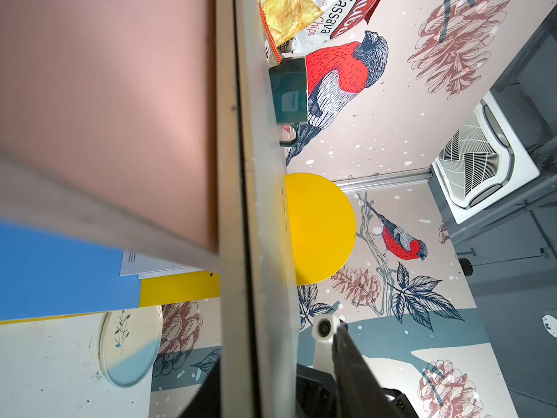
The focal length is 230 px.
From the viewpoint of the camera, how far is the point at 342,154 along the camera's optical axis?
2.366 feet

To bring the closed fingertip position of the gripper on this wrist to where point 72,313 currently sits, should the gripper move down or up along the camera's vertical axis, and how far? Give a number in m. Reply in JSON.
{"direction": "down", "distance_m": 0.073}

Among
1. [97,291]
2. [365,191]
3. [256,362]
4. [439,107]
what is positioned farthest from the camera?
[365,191]

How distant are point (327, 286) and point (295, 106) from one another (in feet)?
1.899

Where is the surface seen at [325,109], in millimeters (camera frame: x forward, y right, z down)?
(562, 116, -229)

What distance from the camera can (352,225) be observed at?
1.391ft

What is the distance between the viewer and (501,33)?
0.419 meters

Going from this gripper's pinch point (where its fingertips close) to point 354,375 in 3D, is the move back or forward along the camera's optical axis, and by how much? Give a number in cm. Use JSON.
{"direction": "back", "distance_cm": 2.6}

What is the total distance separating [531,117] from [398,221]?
75.46 inches

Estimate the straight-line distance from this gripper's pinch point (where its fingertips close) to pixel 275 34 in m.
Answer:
0.297

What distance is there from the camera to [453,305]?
2.220 feet

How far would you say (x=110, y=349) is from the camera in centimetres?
53.1

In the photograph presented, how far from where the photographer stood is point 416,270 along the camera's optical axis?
0.725 m

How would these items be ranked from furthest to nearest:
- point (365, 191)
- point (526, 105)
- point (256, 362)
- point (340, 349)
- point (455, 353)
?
point (526, 105) → point (365, 191) → point (455, 353) → point (340, 349) → point (256, 362)

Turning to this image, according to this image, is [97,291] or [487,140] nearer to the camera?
[97,291]

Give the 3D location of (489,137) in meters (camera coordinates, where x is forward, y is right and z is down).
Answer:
(1.802, 1.739, -0.550)

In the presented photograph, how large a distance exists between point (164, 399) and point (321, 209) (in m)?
0.698

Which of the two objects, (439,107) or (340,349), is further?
(439,107)

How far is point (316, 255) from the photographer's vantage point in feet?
1.367

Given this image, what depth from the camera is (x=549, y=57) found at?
4.984 feet

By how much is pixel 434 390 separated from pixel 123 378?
77.6cm

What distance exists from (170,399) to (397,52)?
3.271 feet

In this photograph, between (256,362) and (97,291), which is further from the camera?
(97,291)

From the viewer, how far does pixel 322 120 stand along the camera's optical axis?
595 mm

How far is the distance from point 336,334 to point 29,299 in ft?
1.081

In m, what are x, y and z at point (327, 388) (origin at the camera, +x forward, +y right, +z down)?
(0.248, 0.053, 0.177)

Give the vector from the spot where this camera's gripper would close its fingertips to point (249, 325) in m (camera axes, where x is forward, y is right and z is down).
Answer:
(-0.042, -0.013, -0.024)
